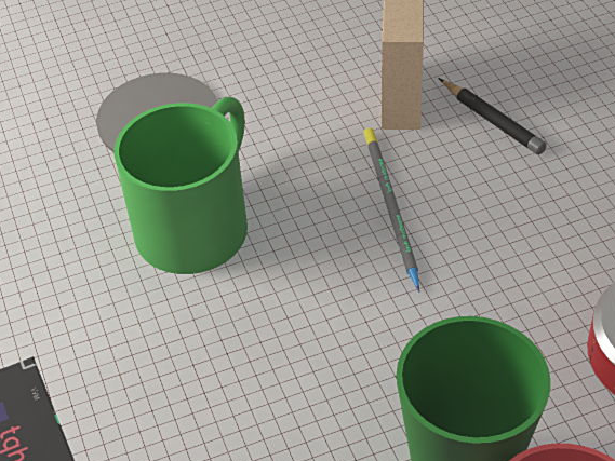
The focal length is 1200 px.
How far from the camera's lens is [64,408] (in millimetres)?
718

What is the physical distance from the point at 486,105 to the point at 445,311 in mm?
179

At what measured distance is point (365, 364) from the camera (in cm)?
73.0

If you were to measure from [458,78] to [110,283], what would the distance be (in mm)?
303

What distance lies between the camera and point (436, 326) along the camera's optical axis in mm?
623

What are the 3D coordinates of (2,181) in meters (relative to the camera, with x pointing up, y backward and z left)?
(0.034, -0.845, 0.216)

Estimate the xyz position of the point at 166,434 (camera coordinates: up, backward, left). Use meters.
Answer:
(-0.120, -0.703, 0.082)

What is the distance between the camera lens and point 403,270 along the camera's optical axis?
776mm

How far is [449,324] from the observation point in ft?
2.05

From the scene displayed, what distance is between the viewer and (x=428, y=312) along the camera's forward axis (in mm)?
753

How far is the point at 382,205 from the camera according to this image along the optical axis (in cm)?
81.4

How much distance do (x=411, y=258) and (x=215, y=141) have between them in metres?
0.15

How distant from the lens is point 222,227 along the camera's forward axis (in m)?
0.76

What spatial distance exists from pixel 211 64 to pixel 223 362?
0.907 ft
